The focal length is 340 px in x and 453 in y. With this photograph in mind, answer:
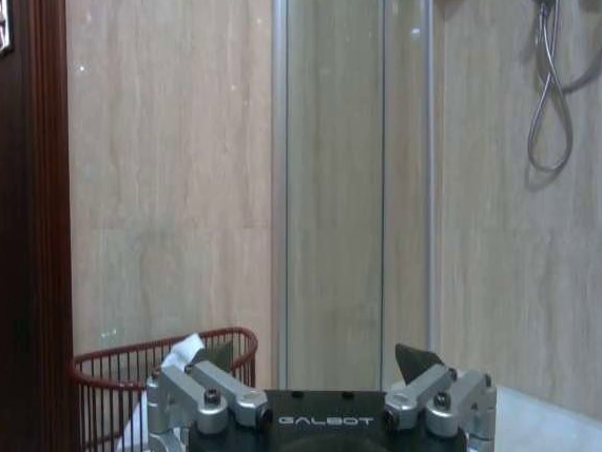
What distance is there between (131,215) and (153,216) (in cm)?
4.9

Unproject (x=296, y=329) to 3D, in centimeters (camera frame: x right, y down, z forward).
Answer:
(-1.1, 21.6, 95.4)

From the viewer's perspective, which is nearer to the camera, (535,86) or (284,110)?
(284,110)

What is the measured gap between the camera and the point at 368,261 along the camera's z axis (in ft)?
2.447

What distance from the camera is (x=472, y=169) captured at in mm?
1394

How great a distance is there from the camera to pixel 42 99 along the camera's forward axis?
2.267 feet

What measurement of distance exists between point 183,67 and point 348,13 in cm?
41.5

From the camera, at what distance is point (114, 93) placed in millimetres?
776

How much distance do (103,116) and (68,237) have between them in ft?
0.703

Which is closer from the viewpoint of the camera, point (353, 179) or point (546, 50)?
point (353, 179)

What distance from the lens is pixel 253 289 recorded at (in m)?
0.969

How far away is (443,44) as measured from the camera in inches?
58.61

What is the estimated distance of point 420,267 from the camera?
67.1cm

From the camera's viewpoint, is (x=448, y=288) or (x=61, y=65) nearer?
(x=61, y=65)

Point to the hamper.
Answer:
(114, 405)

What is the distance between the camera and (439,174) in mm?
1467

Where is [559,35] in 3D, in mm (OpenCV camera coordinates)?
(886, -490, 1191)

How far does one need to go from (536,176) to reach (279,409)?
138.8cm
